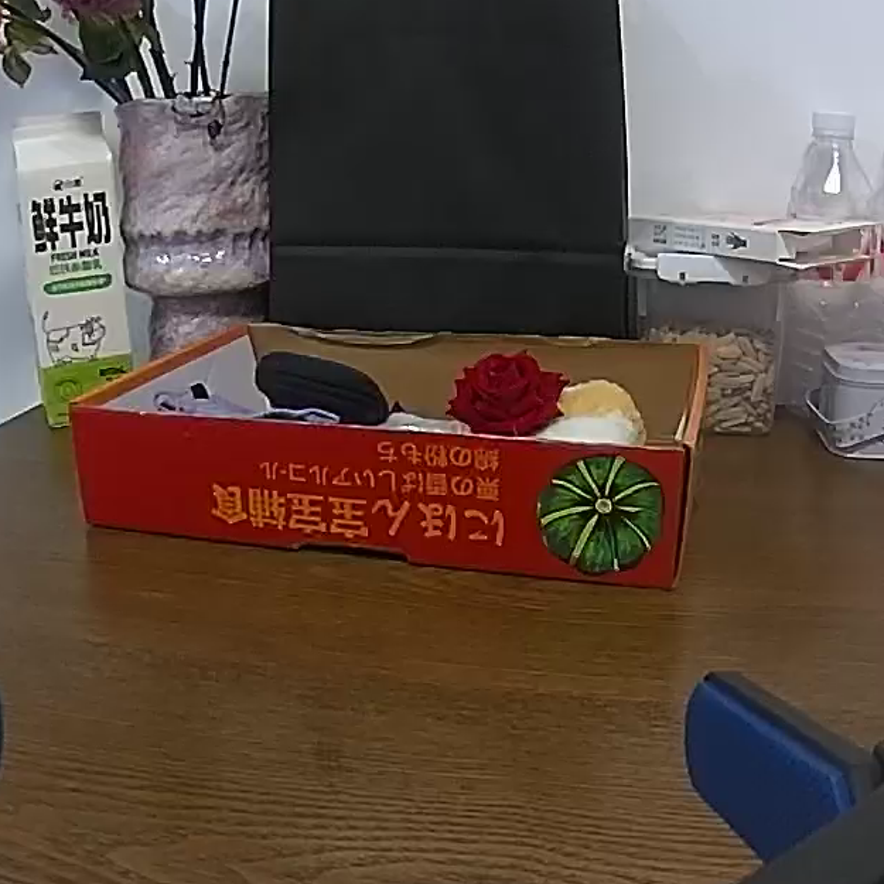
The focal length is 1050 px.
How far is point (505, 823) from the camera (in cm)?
32.3
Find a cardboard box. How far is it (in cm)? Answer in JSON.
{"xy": [433, 498], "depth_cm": 50.4}
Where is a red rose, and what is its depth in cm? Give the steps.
Pixel: (504, 396)
Edge pixels: (454, 393), (560, 393)
Size in the image = 560 - 454 = 106 px
Physical size: about 5.6 cm
Distance from the camera = focal length * physical size / size in the image = 1050 * 5.6 / 106 = 55.5 cm
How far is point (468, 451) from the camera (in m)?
0.49
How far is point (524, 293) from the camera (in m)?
0.70
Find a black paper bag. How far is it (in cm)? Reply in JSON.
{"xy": [450, 109], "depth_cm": 68.9}
